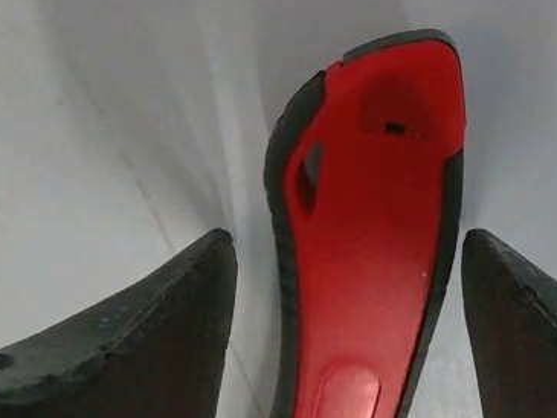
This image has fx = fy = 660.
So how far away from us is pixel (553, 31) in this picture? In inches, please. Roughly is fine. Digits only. 5
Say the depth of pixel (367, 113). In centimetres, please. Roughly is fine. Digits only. 12
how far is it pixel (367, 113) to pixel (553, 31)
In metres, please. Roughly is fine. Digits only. 0.05
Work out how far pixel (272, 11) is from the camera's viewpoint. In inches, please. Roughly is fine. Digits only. 5
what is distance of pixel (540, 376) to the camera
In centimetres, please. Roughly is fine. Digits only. 8
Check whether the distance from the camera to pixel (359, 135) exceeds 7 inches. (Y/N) N
